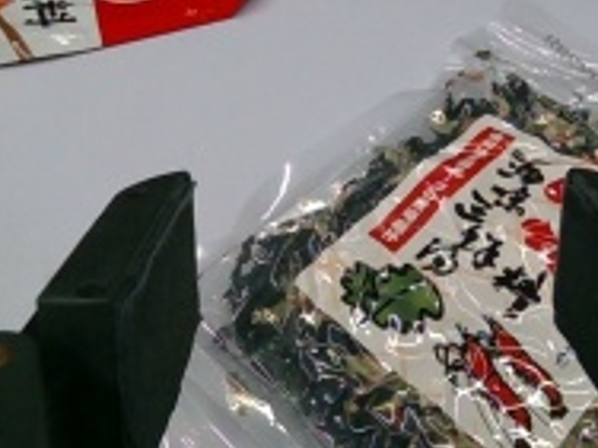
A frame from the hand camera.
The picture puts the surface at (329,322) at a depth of 24 centimeters.
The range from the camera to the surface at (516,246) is 25 centimeters.
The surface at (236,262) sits 26 centimeters from the camera.
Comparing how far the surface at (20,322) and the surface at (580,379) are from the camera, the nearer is the surface at (580,379).
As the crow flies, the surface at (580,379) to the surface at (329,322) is 8 centimeters.
